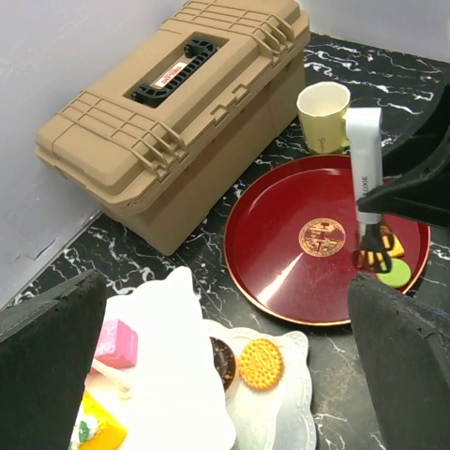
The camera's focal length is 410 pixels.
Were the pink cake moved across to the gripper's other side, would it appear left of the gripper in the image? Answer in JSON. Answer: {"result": "no"}
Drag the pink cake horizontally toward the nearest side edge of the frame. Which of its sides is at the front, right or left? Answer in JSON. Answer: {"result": "left"}
